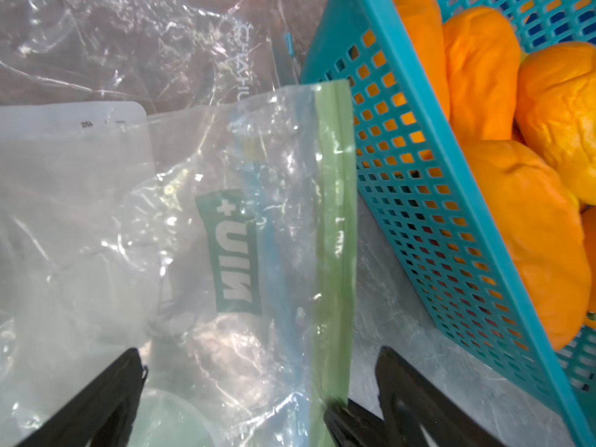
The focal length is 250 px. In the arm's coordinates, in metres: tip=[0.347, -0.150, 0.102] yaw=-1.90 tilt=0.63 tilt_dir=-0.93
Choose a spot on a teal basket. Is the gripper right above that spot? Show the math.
Teal basket: at (414, 185)
Spot straight below the gripper: (213, 301)
Error right in the picture ≈ 0.108 m
Error up in the picture ≈ 0.072 m
Picture right, in the arm's axes = (cos(yaw), sin(yaw)) = (cos(-1.90), sin(-1.90)) = (-0.323, -0.946)
Picture up, in the arm's axes = (-sin(yaw), cos(yaw)) = (0.946, -0.323)
Move = error right × picture right + error up × picture up = 0.108 × (-0.323, -0.946) + 0.072 × (0.946, -0.323) = (0.033, -0.125) m
Goal = tip + move = (0.347, -0.150) + (0.033, -0.125) = (0.380, -0.275) m
Length of the move = √(0.033² + (-0.125)²) = 0.129 m
Lined up (within 0.02 m)? 0.129 ≥ 0.02, so no
